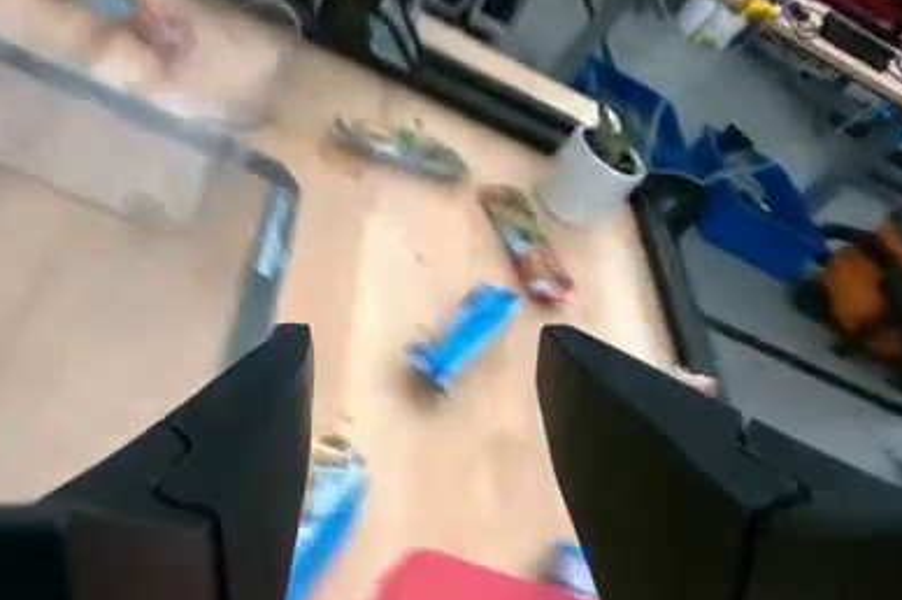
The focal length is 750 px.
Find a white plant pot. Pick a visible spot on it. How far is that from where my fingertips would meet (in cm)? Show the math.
Where the fingertips would meet: pixel (427, 353), depth ≈ 10.9 cm
White plant pot: pixel (586, 189), depth ≈ 69.9 cm
Ahead = object depth − fingertip depth = 69.9 − 10.9 = 59.0 cm
Right of the fingertips ≈ 20.6 cm
Down from the fingertips ≈ -5.2 cm
Total distance = √(ahead² + right² + down²) = √(59.0² + 20.6² + (-5.2)²) = 62.7 cm
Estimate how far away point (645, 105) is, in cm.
298.5
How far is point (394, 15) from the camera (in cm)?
74.2
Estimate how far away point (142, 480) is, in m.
0.061
